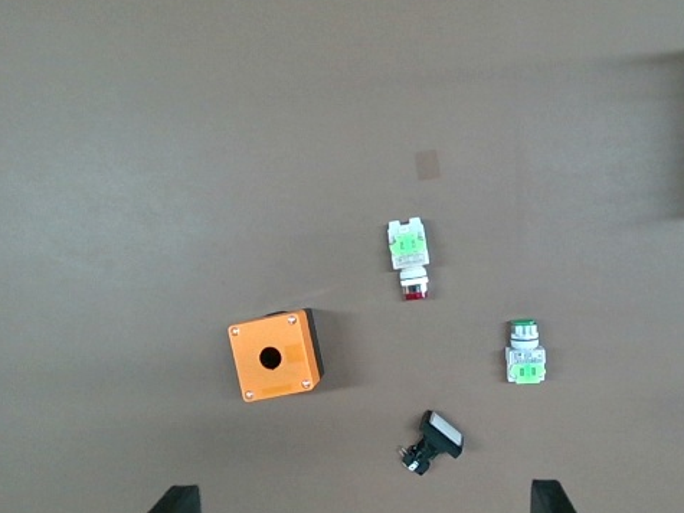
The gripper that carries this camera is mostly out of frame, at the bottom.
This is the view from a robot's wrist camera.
How far ahead of the fingertips, along the gripper's axis, is the orange box at (x=277, y=350) (centimeters)? Roughly is fine. Tell me briefly. -> That'd be 38 centimetres.
Sideways distance, fingertips to the orange box at (x=277, y=350) (centimeters)? Roughly is fine. Tell me briefly. -> Something like 11 centimetres to the left.
